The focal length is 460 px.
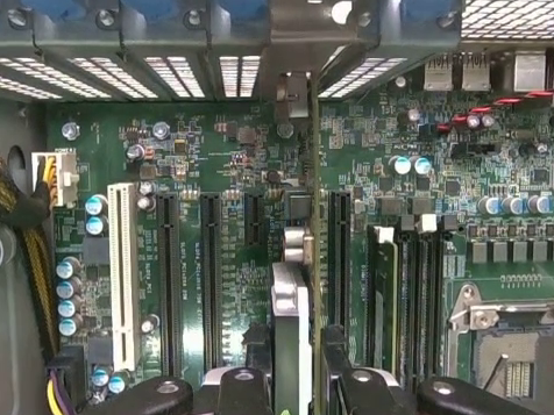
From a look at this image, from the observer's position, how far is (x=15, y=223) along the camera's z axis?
0.155 metres

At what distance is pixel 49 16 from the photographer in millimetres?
100

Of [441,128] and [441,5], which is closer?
[441,5]

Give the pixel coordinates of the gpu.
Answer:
(291, 355)

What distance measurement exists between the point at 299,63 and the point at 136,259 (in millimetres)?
128

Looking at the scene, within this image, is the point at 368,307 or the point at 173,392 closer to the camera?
the point at 173,392

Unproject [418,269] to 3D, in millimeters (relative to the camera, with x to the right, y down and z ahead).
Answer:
(70, 30, 229)

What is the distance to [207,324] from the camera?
0.225 meters

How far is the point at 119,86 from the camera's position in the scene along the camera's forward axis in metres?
0.168

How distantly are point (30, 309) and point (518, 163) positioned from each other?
0.244m

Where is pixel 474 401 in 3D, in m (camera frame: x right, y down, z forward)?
(0.041, 0.041, 0.098)

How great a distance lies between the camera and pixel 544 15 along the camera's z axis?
15.4cm

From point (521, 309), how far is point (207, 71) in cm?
19.6

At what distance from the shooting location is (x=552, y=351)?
24.1cm

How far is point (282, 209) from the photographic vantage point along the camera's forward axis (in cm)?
22.3

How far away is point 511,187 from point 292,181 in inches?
4.37

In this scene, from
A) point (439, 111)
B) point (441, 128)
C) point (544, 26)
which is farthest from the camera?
point (439, 111)

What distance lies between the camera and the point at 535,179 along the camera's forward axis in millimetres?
232
